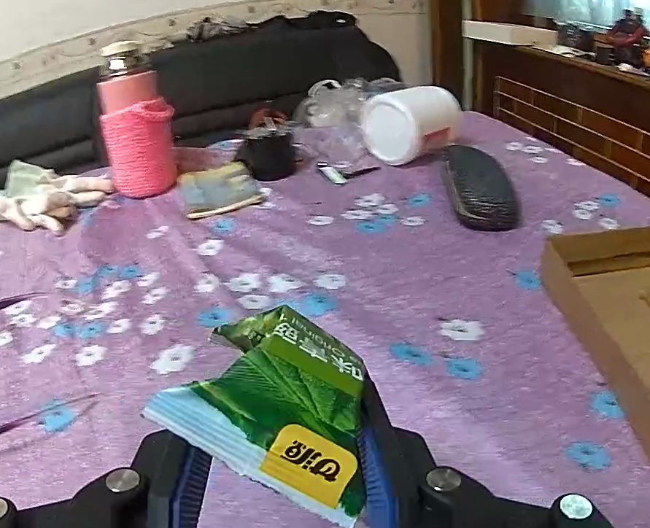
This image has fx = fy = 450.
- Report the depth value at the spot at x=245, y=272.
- 34.5 centimetres
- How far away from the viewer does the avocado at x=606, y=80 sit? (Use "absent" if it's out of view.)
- absent
